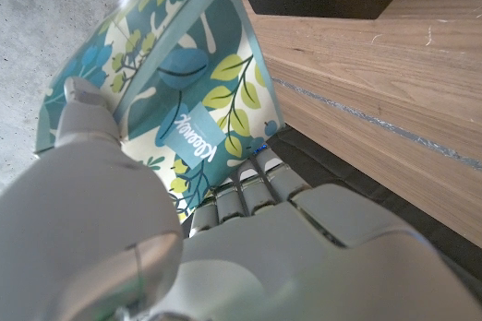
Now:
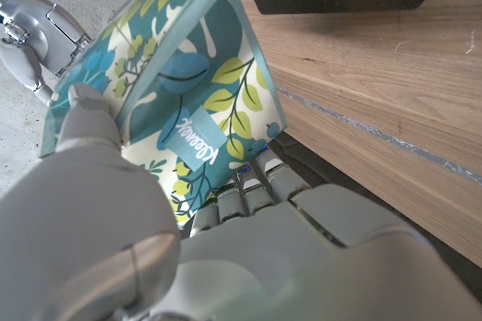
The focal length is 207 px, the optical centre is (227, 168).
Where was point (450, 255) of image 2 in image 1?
[427, 220]
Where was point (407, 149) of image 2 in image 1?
[387, 128]
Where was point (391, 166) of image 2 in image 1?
[374, 144]
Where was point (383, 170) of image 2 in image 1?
[368, 148]
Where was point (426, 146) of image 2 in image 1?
[401, 124]
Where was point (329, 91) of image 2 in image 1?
[318, 79]
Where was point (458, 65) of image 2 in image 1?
[421, 55]
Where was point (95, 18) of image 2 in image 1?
[88, 13]
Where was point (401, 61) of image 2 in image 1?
[377, 51]
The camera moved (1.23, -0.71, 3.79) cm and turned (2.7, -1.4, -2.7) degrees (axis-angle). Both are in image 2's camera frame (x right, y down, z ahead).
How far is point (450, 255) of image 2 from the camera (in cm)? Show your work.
Match in image 1: (427, 220)
Lens distortion: small, but non-square pixels can throw off triangulation
Depth by eye ≈ 42.0 cm
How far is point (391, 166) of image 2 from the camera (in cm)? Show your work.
Match in image 1: (374, 144)
Lens distortion: small
Corrected for the turn = (374, 144) rotated by (-2.7, 1.4, 2.7) degrees = (382, 161)
Disparity in x = 382 − 391 = -9 px, too small to triangulate
Depth by eye ≈ 39.0 cm
